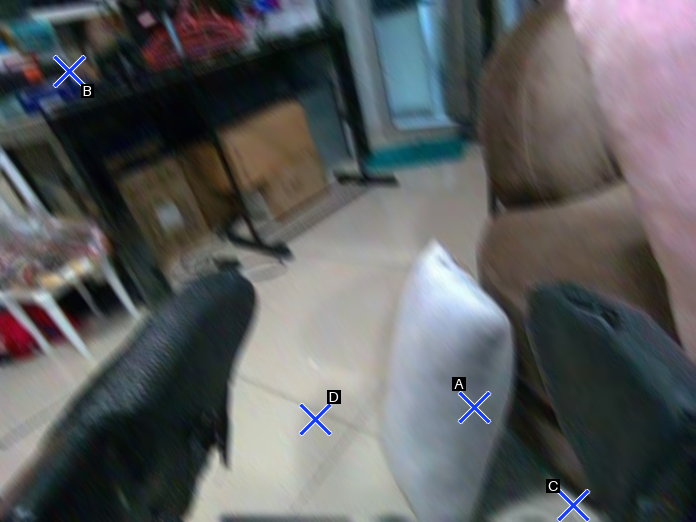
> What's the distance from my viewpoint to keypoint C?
Close to 25.8 inches.
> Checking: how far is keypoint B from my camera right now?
The depth is 60.6 inches.
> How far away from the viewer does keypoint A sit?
Looks like 21.9 inches.
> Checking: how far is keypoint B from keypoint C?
Around 74.7 inches.
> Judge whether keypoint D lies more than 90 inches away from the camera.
No.
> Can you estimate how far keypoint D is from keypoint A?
I'd say 17.7 inches.
